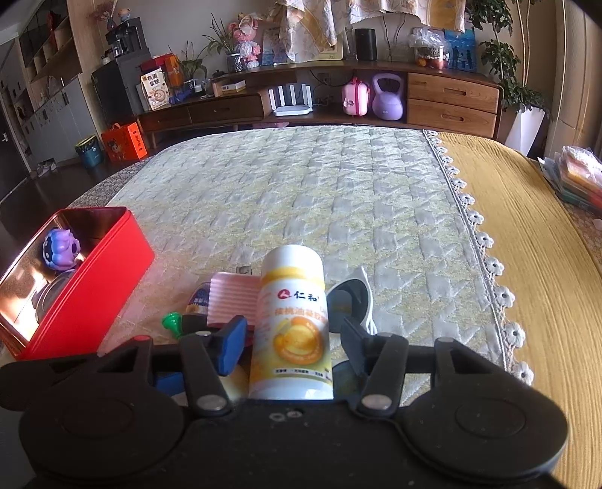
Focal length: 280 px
is the surface at column 408, row 383 behind the quilted bed cover seen at column 301, row 196 depth-wise
Answer yes or no.

No

Which one is farther, camera-wise: the red tin box seen at column 94, row 278 or the surface at column 524, row 322? Tell me briefly.

Probably the red tin box seen at column 94, row 278.

How much depth separates the surface at column 492, row 243 from the surface at column 453, row 110 (centimetres)? No need to be exact. Answer in a sentence.

That's about 90 cm.

What's the distance between the quilted bed cover seen at column 301, row 196 and the yellow blanket seen at column 527, row 245 (centimetres)? No need to be exact. Tell me briefly.

Just about 26 cm.

the depth at the yellow blanket seen at column 527, row 245 (centimetres)? No need to be exact. Answer in a sentence.

The yellow blanket seen at column 527, row 245 sits about 22 cm away.

What distance is the surface at column 182, row 296 from the camera at (centimetres)? No need to be exact. Answer in a sentence.

The depth is 23 cm.

